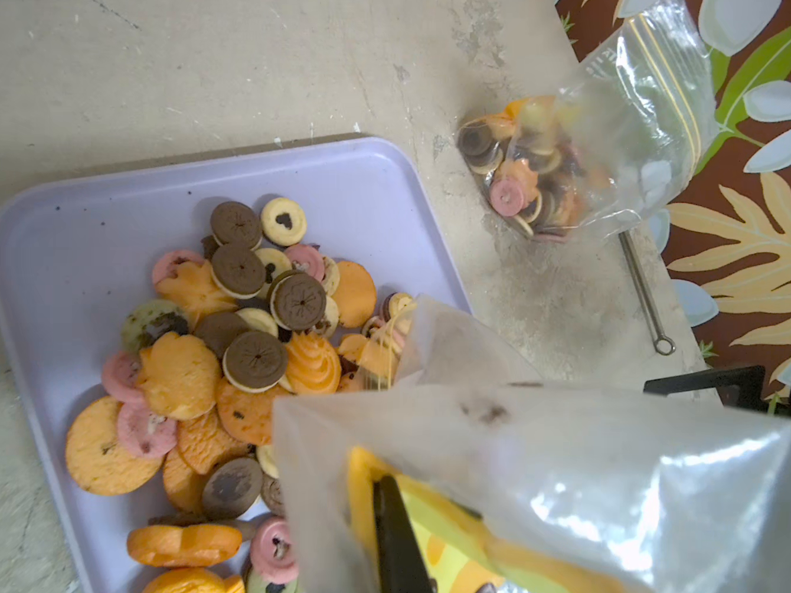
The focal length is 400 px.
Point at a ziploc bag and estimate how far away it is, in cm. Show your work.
Pixel: (584, 156)
Edges: (572, 79), (656, 209)
Apparent span = √((656 − 572)² + (209 − 79)²) = 155 px
Real span ≈ 13.0 cm
Depth = focal length × real span / apparent span = 400 × 13.0 / 155 = 33.5 cm
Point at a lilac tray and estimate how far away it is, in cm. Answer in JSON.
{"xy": [77, 237], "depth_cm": 20.3}
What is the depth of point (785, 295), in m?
0.493
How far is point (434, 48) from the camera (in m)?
0.401
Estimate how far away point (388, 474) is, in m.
0.089
